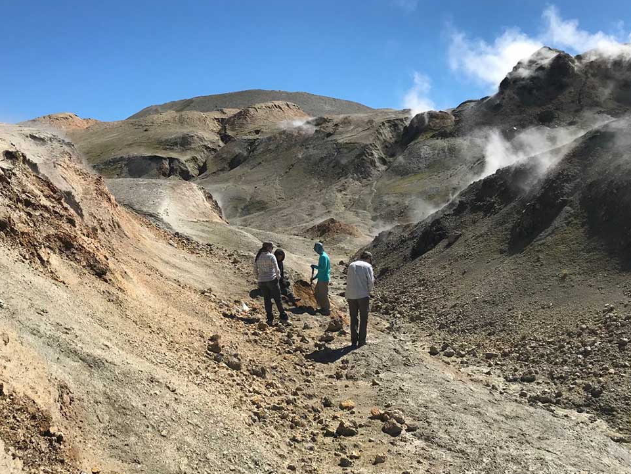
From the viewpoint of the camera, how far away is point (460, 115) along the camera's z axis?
207ft

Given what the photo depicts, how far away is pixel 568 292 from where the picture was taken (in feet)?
38.2

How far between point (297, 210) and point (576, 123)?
1023 inches

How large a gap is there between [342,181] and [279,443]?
2086 inches

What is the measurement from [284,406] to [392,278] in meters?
11.9

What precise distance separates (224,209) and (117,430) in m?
52.0

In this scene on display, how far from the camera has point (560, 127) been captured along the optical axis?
4914cm

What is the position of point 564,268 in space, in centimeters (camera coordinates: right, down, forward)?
(576, 73, 1263)

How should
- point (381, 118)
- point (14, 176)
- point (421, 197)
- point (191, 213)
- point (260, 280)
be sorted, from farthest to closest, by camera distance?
1. point (381, 118)
2. point (421, 197)
3. point (191, 213)
4. point (260, 280)
5. point (14, 176)

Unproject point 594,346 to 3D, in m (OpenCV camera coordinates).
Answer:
(4.84, 1.89, 9.38)

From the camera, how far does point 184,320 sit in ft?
28.8

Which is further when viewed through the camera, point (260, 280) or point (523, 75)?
point (523, 75)

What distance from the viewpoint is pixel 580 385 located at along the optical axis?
8.49m

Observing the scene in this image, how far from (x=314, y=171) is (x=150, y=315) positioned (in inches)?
2152

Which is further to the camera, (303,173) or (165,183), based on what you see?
(303,173)

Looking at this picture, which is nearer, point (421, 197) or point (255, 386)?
point (255, 386)

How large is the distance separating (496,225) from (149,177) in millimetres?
59983

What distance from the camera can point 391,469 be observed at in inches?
227

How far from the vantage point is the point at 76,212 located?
1084 cm

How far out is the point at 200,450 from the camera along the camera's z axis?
504cm

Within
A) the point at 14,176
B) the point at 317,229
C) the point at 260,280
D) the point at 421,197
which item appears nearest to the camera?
the point at 14,176

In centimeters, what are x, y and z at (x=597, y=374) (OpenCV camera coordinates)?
(450, 219, 862)

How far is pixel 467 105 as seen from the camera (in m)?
66.0
